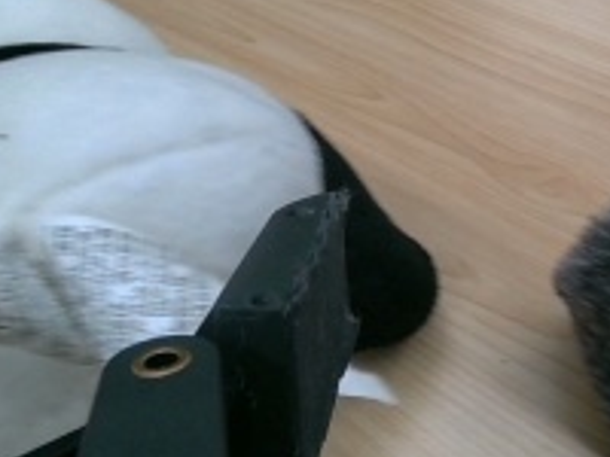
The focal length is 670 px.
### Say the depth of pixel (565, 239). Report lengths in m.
0.253

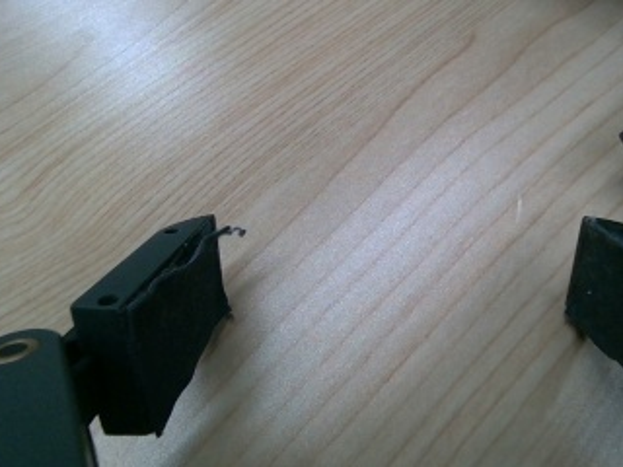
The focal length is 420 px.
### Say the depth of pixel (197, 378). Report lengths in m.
0.097

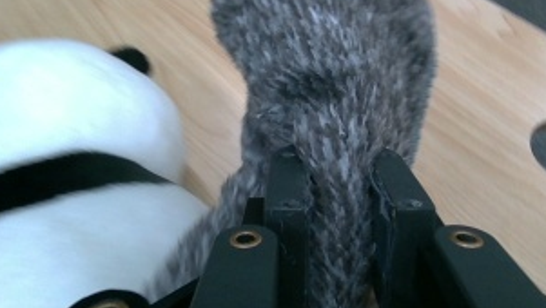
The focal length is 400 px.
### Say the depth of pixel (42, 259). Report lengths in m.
0.133

